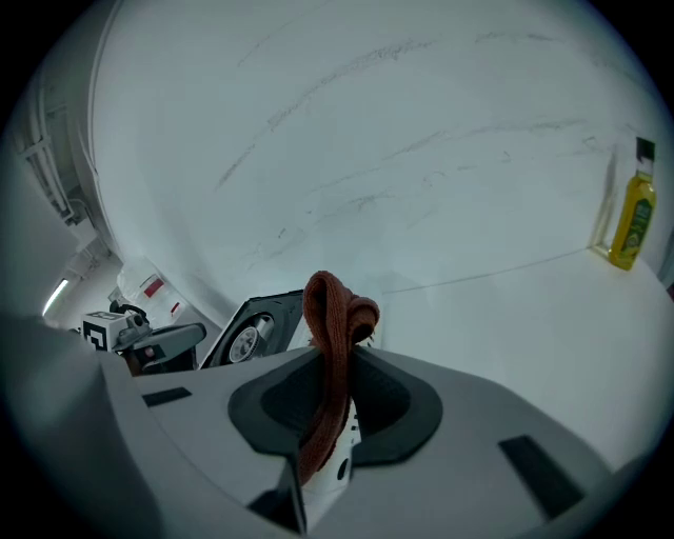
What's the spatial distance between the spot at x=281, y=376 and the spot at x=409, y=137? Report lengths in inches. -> 8.7 inches
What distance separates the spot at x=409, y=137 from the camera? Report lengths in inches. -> 5.1 inches
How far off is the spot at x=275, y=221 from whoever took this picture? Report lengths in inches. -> 9.7 inches
